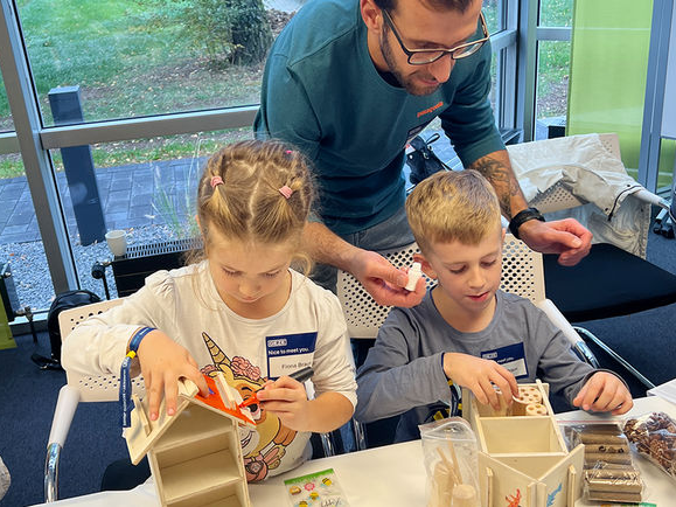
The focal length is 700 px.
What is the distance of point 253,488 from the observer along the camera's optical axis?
127 cm

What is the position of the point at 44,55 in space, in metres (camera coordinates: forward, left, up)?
(3.26, 1.37, 0.93)

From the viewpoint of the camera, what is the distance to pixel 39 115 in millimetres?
3335

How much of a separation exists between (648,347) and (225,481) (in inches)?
101

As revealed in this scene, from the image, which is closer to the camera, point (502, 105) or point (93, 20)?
point (93, 20)

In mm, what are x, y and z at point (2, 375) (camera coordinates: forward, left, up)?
(3273, 1574, -573)

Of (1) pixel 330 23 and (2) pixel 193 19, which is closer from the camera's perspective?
(1) pixel 330 23

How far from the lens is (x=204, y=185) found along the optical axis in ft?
4.29

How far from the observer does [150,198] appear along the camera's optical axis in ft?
12.0

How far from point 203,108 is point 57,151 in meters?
0.74

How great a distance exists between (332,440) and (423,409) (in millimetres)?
247

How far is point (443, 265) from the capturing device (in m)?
1.52

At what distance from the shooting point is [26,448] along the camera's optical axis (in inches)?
109

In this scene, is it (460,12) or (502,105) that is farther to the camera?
(502,105)

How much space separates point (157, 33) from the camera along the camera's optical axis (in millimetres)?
3333

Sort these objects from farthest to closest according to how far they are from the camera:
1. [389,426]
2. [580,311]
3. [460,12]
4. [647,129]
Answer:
[647,129] → [580,311] → [389,426] → [460,12]

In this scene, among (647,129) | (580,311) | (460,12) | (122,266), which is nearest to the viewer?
(460,12)

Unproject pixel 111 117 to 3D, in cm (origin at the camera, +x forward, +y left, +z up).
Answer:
(343, 112, 67)

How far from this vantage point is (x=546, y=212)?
9.67ft

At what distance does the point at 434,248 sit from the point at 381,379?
308 mm

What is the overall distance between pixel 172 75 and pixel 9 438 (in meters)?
1.81

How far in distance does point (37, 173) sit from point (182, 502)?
8.45ft

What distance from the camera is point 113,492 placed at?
128cm
